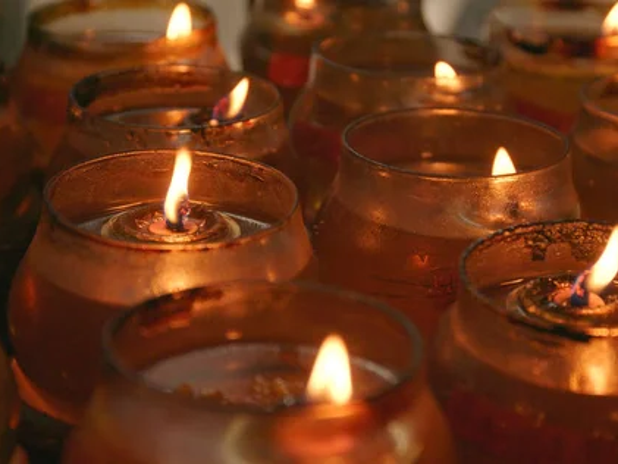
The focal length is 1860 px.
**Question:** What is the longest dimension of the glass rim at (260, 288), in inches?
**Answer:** about 3 inches

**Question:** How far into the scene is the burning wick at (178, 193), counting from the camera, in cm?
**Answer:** about 61 centimeters

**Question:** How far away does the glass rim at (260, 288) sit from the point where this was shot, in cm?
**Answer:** about 52 centimeters

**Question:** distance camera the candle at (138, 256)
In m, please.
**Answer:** about 0.55 meters

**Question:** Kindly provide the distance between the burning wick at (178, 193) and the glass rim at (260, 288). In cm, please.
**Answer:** about 10 centimeters

